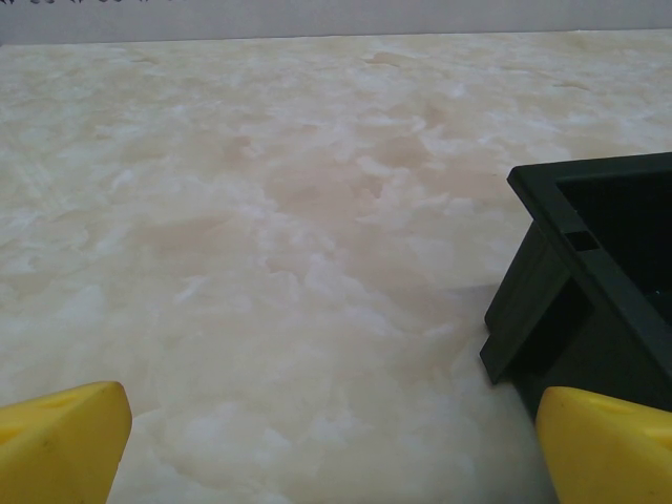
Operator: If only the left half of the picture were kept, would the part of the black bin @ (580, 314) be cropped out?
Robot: Yes
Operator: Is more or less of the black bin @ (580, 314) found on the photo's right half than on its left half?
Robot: More
